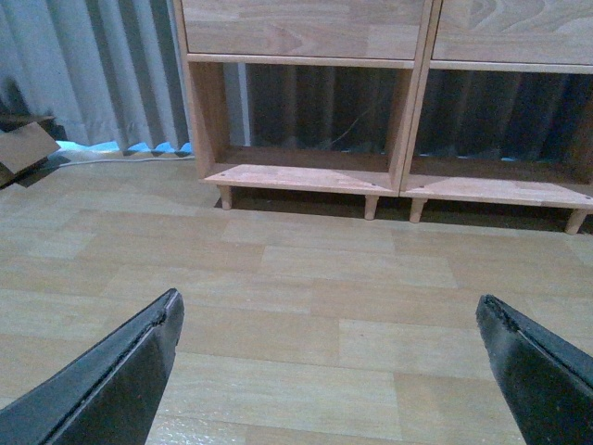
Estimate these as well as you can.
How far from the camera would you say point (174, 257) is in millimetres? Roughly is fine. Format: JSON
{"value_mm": 978}
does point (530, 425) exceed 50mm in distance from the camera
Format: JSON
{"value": true}
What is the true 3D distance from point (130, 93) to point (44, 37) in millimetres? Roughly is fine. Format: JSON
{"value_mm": 308}
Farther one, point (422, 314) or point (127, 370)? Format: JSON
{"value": "point (422, 314)"}
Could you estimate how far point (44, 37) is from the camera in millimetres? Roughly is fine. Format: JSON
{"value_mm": 1265}
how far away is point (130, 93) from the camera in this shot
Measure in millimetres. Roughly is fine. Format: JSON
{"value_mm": 1385}
